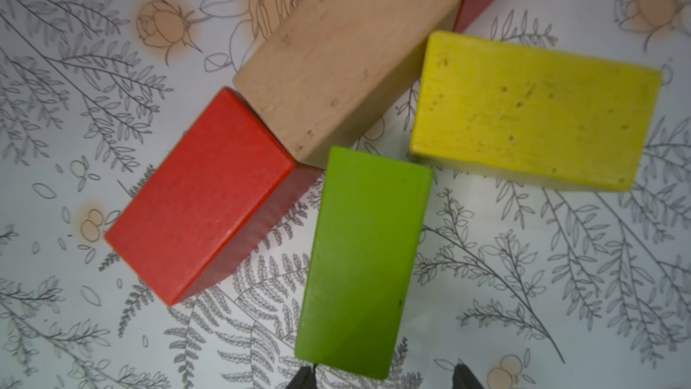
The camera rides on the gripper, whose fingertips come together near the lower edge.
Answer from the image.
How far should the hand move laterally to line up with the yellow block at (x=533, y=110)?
right 4.0 centimetres
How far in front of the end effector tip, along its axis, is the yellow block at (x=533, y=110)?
1.5 centimetres
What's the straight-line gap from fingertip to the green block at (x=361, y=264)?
4.3 centimetres
